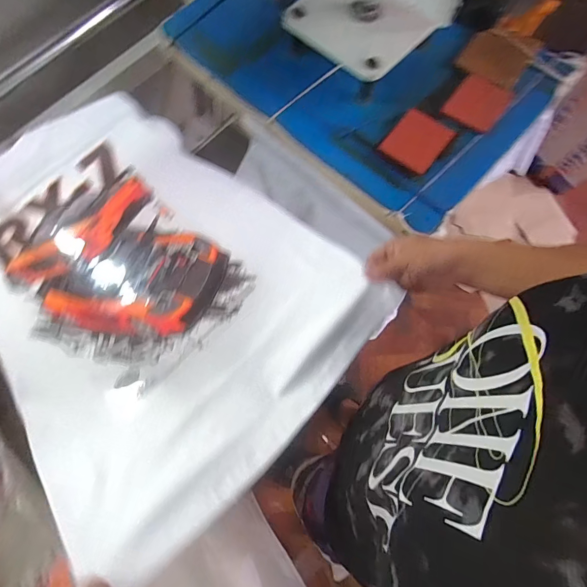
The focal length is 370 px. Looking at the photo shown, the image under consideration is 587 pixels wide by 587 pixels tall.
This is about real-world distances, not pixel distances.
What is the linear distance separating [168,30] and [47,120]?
11.25 inches

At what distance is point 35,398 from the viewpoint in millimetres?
510

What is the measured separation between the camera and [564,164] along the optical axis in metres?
1.59

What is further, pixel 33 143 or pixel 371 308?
pixel 33 143

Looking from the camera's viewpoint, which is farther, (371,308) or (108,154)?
(108,154)

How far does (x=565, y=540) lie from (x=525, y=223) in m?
1.75

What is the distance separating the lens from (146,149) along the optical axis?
2.099ft

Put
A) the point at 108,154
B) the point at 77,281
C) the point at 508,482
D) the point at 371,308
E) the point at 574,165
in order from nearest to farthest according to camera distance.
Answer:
the point at 508,482, the point at 371,308, the point at 77,281, the point at 108,154, the point at 574,165

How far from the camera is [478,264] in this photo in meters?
0.47

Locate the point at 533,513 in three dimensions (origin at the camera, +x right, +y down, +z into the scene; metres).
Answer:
(0.116, 0.107, 0.193)

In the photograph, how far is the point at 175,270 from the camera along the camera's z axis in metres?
0.57

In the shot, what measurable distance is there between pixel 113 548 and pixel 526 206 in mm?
1828

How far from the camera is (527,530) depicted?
0.19 meters

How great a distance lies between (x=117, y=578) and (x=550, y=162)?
1915 mm

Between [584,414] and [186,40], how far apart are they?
768mm

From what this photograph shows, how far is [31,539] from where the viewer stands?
23.24 inches

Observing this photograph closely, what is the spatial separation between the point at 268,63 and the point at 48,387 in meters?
0.66

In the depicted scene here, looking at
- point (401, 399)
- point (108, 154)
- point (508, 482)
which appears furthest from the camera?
point (108, 154)

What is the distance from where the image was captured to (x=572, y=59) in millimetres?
637

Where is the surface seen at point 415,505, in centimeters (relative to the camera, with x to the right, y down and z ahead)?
(8.1, 14.2, 26.0)

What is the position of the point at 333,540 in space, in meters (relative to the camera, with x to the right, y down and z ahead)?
(0.058, 0.373, 0.578)

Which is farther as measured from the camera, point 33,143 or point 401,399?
point 33,143

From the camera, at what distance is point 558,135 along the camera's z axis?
1.41 m
